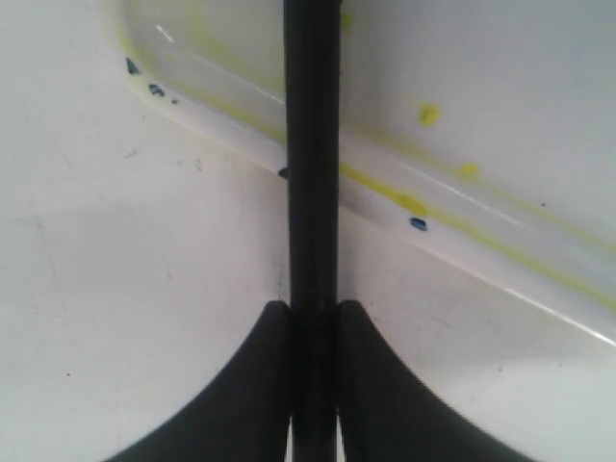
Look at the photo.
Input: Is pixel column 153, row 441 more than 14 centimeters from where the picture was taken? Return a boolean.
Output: false
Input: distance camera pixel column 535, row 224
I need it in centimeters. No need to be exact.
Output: approximately 12 centimeters
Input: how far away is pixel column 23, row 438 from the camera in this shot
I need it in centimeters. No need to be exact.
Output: approximately 15 centimeters
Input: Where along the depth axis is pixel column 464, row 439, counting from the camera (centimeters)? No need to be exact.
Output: approximately 6 centimeters
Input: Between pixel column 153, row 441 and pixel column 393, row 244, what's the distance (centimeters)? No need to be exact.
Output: approximately 8 centimeters
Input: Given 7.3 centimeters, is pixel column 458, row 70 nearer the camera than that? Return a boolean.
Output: false
